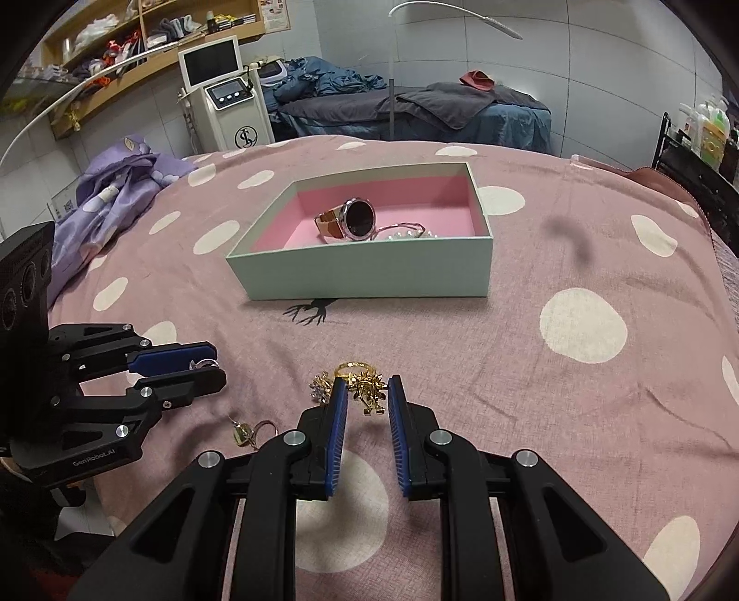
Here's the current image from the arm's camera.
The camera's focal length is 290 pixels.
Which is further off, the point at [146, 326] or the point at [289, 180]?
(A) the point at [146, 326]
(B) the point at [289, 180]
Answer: B
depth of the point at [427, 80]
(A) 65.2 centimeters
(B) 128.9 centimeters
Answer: B
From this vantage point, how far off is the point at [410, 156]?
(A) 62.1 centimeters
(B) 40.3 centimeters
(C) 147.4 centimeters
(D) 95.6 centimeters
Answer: B
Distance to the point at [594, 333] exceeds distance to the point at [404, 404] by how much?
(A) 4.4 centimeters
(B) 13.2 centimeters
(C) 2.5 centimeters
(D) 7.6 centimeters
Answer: A
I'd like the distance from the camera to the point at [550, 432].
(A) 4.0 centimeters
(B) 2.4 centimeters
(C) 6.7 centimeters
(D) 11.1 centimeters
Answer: D
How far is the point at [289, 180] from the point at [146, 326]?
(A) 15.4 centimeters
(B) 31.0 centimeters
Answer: B
